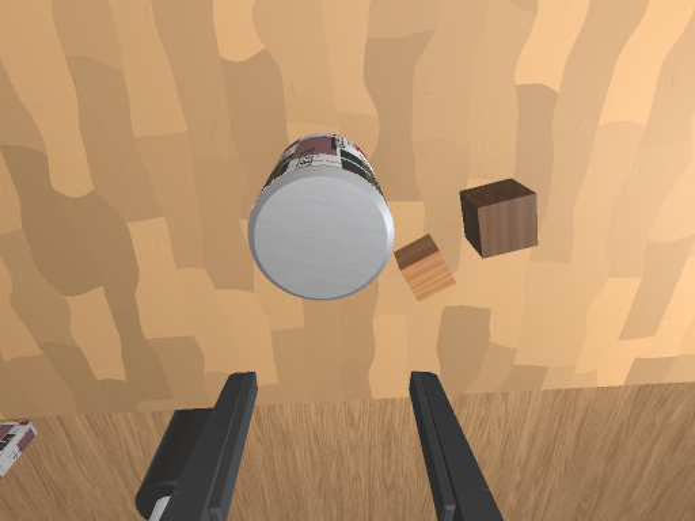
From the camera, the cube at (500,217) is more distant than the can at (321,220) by 0.079 meters.
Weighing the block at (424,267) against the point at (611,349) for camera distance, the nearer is the block at (424,267).
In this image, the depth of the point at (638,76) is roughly 0.261 meters.
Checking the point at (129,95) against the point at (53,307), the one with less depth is the point at (129,95).
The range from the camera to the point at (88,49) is 0.240 meters.
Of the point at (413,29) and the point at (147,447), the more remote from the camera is the point at (147,447).
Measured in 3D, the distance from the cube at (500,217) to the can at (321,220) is 0.143 meters.
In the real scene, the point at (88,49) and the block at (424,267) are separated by 0.267 meters, point to point.
